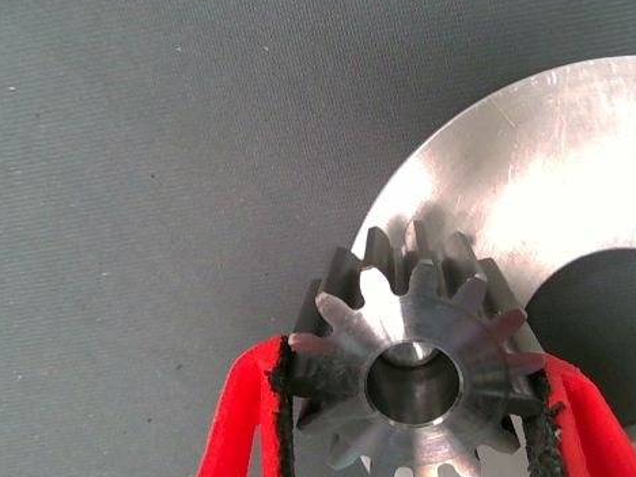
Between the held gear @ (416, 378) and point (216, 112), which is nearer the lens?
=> the held gear @ (416, 378)
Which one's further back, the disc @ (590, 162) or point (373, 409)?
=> the disc @ (590, 162)
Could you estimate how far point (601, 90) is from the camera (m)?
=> 0.103 m
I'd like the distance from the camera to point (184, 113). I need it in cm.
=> 12.9 cm
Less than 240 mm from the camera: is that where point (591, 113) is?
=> yep
